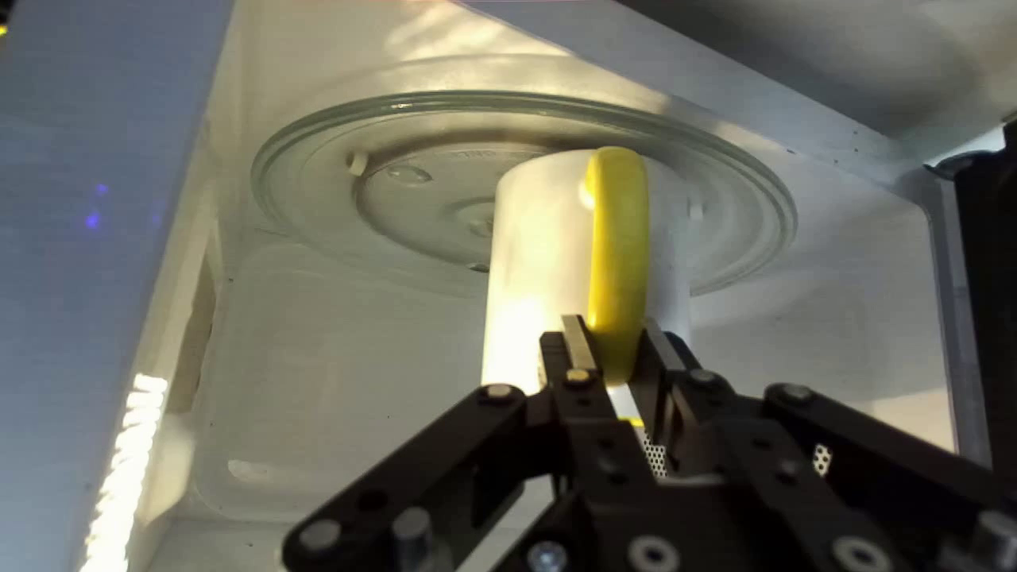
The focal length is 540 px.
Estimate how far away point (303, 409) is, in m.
0.378
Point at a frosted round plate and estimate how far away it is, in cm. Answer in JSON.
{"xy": [376, 175], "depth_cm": 25.4}
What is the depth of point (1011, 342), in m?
0.210
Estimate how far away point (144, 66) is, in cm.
11.6
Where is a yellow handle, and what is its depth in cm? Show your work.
Location: (616, 169)
Edges: (616, 147), (620, 383)
Size in pixels = √((620 - 616)² + (383 - 147)²) = 236 px
Physical size ≈ 7.2 cm
Distance from the camera = focal length × physical size / size in pixels = 540 × 7.2 / 236 = 16.5 cm
